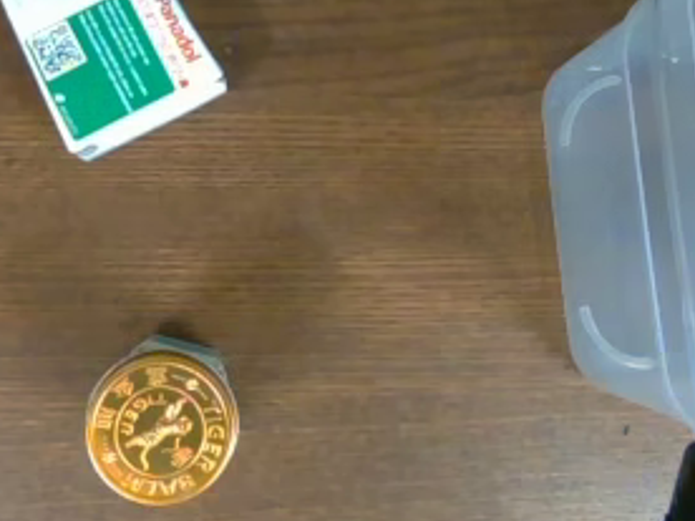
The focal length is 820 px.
Okay, how far behind the small round jar seen at (x=159, y=434) does the spot at (x=426, y=285) sit?
[A] 6.8cm [B] 1.9cm [C] 1.0cm [D] 3.6cm

A

Say the depth of the spot at (x=514, y=257).
[A] 10.6cm [B] 17.3cm [C] 28.2cm

C

Depth estimate for the spot at (x=76, y=351), please.
[A] 55.2cm [B] 25.9cm

B

Please report the distance between the lens and the spot at (x=8, y=79).
[A] 208.2cm [B] 25.8cm [C] 51.7cm [D] 103.7cm

B

distance from camera to the spot at (x=590, y=11)?
[A] 58.5cm [B] 29.0cm

B

Would the spot at (x=217, y=122) be more than 20cm from the camera in this shot?
[A] No [B] Yes

B

Estimate the distance between the camera and the spot at (x=147, y=242).
[A] 26.3cm [B] 42.4cm [C] 16.3cm

A

